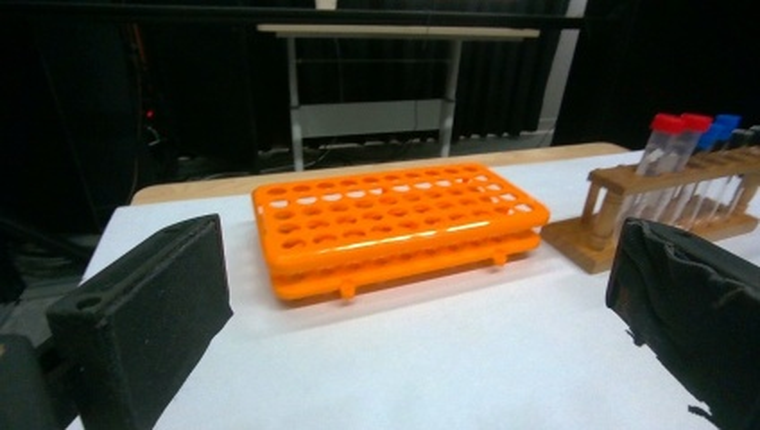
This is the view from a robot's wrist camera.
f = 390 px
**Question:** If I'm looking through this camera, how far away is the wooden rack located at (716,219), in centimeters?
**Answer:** 41.0 centimeters

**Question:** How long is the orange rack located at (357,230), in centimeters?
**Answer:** 23.7 centimeters

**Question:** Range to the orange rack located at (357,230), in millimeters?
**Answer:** 303 millimeters

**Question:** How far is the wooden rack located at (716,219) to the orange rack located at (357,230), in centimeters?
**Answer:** 38.9 centimeters

